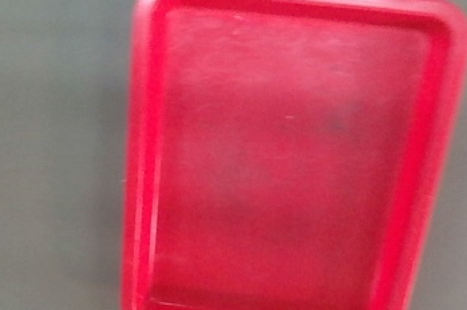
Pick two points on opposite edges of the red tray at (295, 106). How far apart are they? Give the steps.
Actual span ≈ 26.5 cm
Edges: (128, 155), (437, 183)
Span in the image = √((437 - 128)² + (183 - 155)²) = 310 px
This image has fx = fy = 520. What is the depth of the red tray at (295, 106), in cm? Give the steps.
Depth = focal length × actual span / span in the image = 520 × 26.5 / 310 = 44.5 cm
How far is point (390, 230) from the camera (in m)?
0.475
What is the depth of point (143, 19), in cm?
41.4
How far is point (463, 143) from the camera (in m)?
0.449
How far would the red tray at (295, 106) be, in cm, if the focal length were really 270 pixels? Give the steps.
Depth = focal length × actual span / span in the image = 270 × 26.5 / 310 = 23.1 cm
